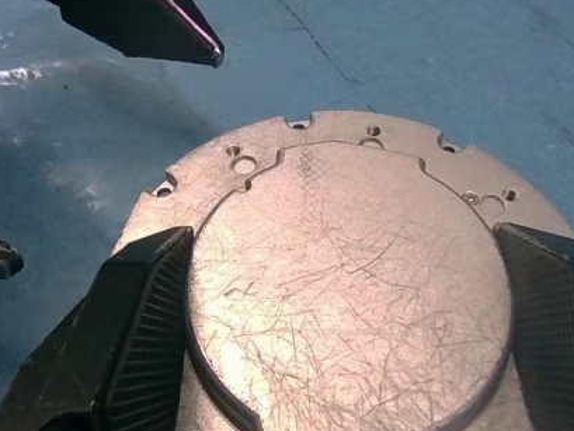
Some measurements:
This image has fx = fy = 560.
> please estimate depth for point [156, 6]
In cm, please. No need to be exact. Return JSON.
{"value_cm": 14}
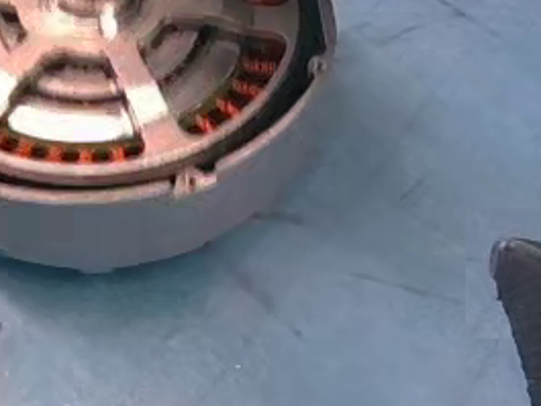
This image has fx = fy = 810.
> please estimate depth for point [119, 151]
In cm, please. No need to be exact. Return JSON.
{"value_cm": 14}
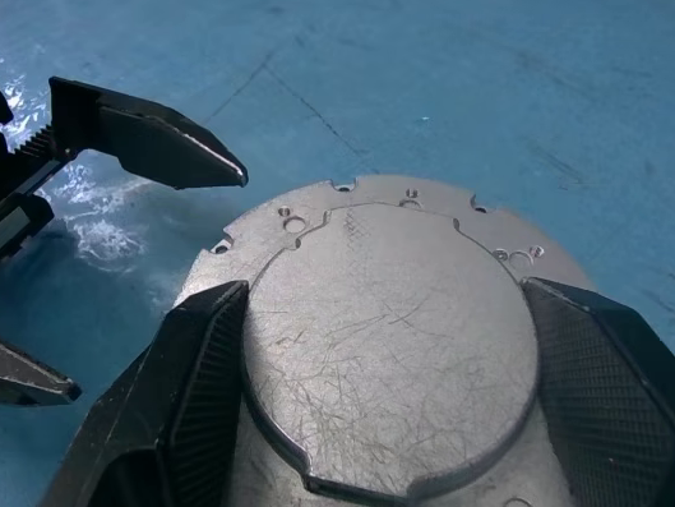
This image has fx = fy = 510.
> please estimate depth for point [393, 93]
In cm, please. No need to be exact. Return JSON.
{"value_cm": 22}
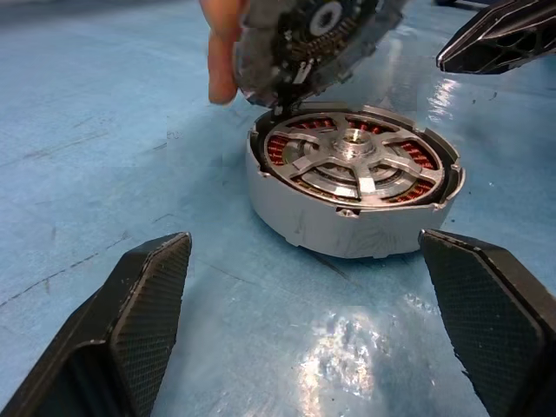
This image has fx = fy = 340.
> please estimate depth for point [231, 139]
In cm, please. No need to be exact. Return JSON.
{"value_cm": 21}
